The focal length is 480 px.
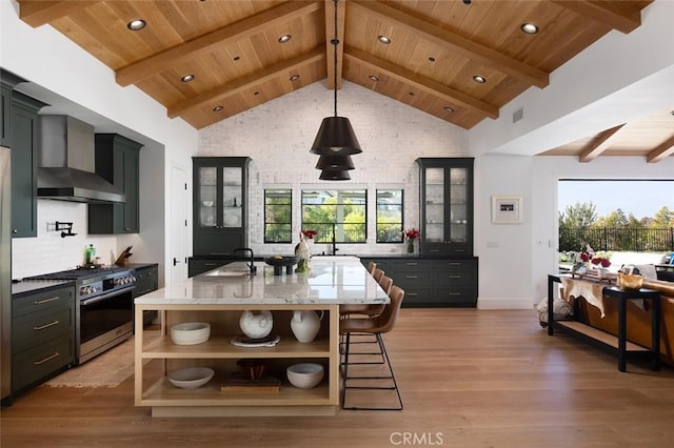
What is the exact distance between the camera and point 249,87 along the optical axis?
7.10m

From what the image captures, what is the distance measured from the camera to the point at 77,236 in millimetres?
5762

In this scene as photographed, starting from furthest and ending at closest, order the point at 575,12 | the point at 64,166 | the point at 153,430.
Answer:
the point at 64,166
the point at 575,12
the point at 153,430

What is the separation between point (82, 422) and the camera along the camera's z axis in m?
3.29

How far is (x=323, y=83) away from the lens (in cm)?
862

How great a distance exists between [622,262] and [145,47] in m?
9.65

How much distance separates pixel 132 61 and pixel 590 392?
17.8 feet

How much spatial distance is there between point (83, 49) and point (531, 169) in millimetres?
6662

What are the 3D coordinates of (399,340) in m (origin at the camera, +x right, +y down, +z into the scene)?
(0.74, 1.37, 5.70)

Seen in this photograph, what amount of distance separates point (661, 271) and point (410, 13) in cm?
630

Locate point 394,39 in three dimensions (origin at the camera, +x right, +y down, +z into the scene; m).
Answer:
(0.74, -2.40, 6.27)

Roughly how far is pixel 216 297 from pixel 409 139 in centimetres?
609

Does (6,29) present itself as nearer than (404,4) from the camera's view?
Yes

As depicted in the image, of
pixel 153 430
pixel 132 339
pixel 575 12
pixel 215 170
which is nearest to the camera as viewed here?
pixel 153 430

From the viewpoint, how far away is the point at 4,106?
357cm

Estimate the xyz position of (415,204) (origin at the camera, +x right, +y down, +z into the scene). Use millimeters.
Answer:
(1401, -348, 8625)

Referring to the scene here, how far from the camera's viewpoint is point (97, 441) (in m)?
3.00

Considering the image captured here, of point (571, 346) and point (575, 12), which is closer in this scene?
point (575, 12)

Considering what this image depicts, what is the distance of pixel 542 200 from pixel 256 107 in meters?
5.30

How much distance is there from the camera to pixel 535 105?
5.77 metres

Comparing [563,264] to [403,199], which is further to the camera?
[563,264]

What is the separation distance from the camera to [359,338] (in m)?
5.87

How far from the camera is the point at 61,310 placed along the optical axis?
4.28 m
